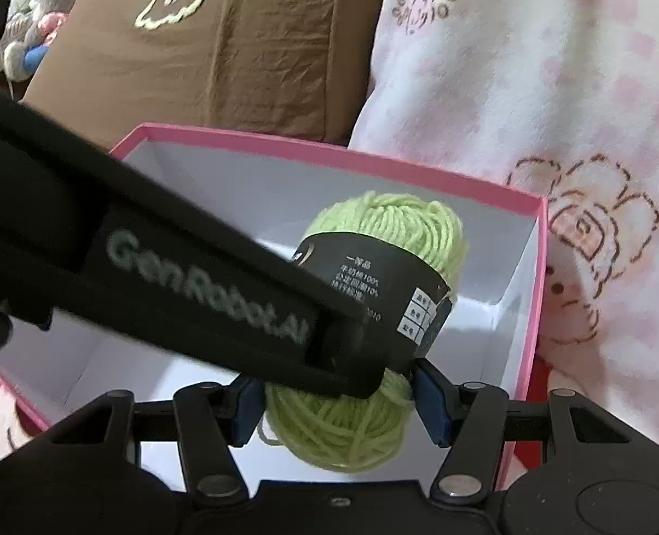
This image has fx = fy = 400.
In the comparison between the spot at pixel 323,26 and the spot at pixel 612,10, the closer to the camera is the spot at pixel 612,10.
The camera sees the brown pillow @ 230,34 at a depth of 0.281 m.
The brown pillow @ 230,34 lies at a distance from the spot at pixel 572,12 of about 0.247 m.
